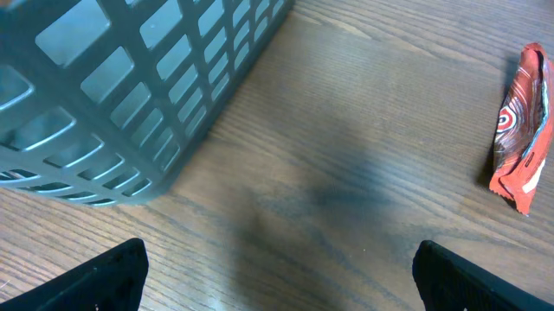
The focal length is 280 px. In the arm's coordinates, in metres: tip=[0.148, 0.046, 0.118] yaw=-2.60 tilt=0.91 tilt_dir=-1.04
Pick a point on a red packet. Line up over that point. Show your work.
Red packet: pixel (525, 121)
Spot straight below the gripper: (273, 276)
Error right in the picture: about 0.215 m
Error up in the picture: about 0.124 m
Picture right, in the arm's axes = (cos(yaw), sin(yaw)) = (cos(-2.60), sin(-2.60)) = (-0.857, -0.516)
Picture up, in the arm's axes = (-sin(yaw), cos(yaw)) = (0.516, -0.857)
Move = error right * picture right + error up * picture up = 0.215 * (-0.857, -0.516) + 0.124 * (0.516, -0.857) = (-0.120, -0.217) m
Goal = tip + move = (0.148, 0.046) + (-0.120, -0.217) = (0.028, -0.171) m
Length of the move = sqrt((-0.120)^2 + (-0.217)^2) = 0.248 m
Lined up to begin with (within 0.02 m)? 0.248 >= 0.02, so no
